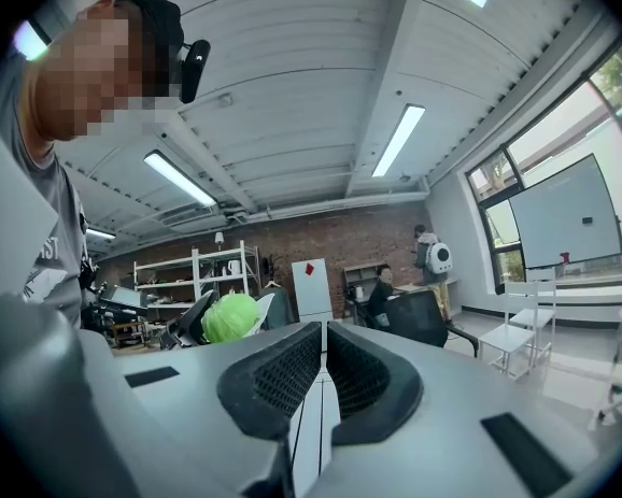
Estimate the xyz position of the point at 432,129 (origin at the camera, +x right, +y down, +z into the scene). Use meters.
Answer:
(1.623, -1.627, 1.554)

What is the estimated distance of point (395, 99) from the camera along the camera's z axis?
119.0cm

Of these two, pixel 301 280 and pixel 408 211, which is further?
pixel 408 211

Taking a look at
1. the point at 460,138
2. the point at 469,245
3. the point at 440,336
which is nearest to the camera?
the point at 440,336

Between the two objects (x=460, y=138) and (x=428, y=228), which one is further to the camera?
(x=428, y=228)

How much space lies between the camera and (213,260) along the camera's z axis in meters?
3.070

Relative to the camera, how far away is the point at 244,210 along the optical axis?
2.965m

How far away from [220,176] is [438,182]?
12.884ft

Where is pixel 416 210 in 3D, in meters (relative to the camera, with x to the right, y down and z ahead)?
(2.388, -0.871, 3.194)

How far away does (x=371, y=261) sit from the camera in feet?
10.134

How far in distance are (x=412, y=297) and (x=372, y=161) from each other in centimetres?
213.2

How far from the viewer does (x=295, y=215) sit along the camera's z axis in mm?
3103

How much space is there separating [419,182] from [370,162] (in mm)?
1562

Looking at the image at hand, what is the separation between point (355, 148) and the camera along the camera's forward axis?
195.6 centimetres

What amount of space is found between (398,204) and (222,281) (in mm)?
4105

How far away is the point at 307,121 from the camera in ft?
4.863

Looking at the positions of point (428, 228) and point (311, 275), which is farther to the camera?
point (428, 228)

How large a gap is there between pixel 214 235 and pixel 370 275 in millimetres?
3397

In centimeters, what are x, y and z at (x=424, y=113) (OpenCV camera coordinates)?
(133.0, -162.2, 131.7)

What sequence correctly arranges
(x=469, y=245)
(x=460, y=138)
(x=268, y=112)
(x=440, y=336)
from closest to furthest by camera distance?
(x=440, y=336) < (x=268, y=112) < (x=460, y=138) < (x=469, y=245)

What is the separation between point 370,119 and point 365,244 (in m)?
2.269

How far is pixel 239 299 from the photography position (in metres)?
0.258

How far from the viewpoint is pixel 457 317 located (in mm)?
2187
